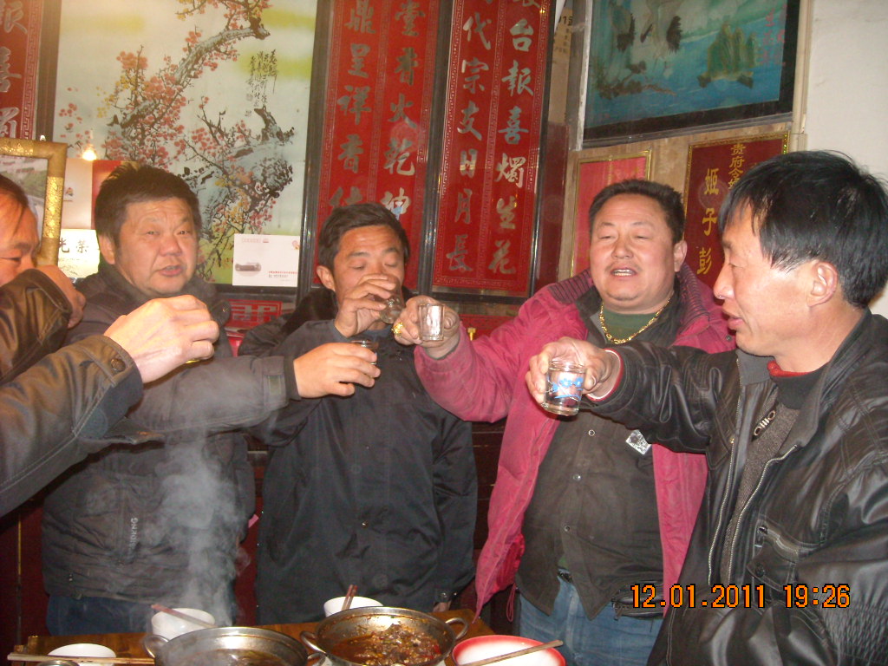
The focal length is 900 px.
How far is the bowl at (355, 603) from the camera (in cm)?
170.0
